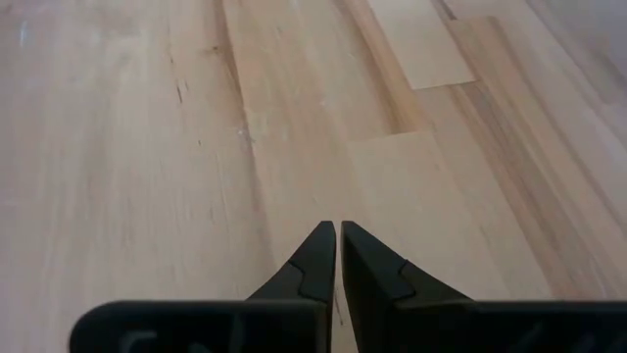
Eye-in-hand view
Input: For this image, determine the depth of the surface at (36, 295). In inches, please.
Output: Approximately 5 inches
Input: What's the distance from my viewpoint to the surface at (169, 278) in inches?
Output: Approximately 5 inches
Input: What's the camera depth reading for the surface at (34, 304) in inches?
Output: Approximately 5 inches
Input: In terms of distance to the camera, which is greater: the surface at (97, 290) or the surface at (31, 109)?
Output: The surface at (31, 109)
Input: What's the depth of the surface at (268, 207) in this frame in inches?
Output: Approximately 6 inches
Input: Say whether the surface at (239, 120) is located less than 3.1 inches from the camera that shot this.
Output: No
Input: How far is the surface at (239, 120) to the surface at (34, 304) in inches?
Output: Approximately 4 inches
